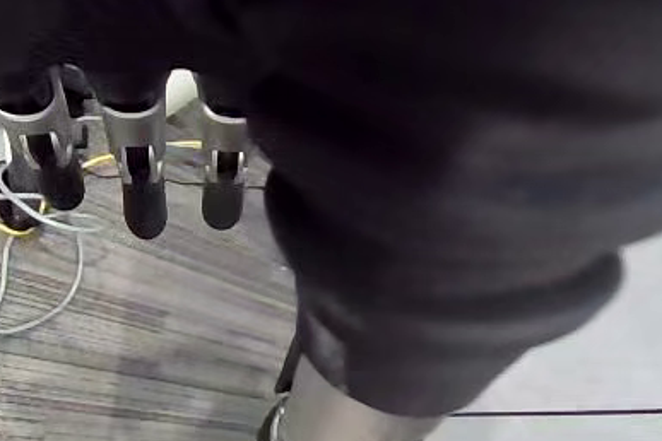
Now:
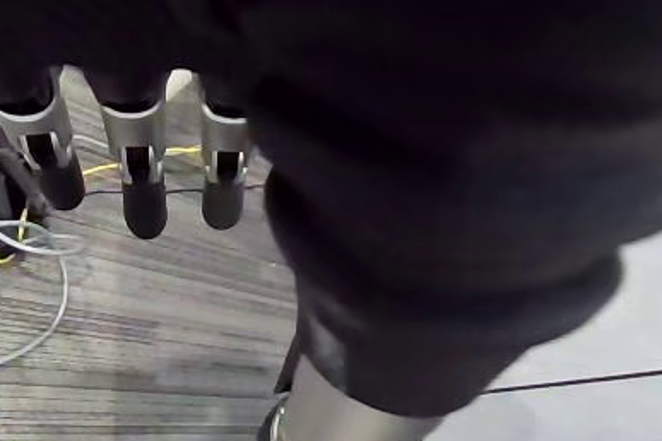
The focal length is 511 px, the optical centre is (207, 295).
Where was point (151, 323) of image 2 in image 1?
[159, 312]
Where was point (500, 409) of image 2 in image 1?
[490, 432]
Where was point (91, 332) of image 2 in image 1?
[100, 313]
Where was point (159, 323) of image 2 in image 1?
[168, 313]
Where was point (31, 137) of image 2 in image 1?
on the gripper
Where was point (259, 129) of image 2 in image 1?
on the gripper
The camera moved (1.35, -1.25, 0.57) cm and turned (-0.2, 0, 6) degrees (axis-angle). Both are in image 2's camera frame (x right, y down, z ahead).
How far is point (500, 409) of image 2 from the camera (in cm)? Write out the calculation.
In image 1: (490, 432)
Lens distortion: small
Corrected for the turn = (490, 432) rotated by (0.2, 0, -6) degrees = (502, 400)
Disparity in y = 400 − 409 = -9 px, too small to triangulate
Depth by eye ≈ 75.9 cm
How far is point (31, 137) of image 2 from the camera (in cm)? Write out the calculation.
In image 1: it moves with the camera, so can't triangulate
Depth by eye ≈ 16.9 cm
